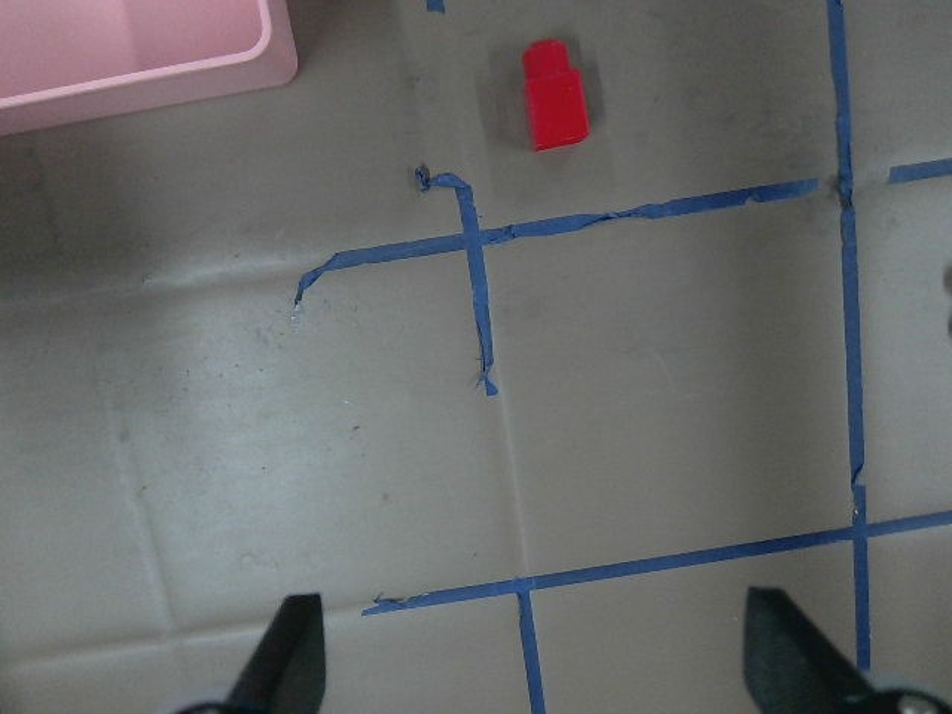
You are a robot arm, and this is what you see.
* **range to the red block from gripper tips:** 31 cm
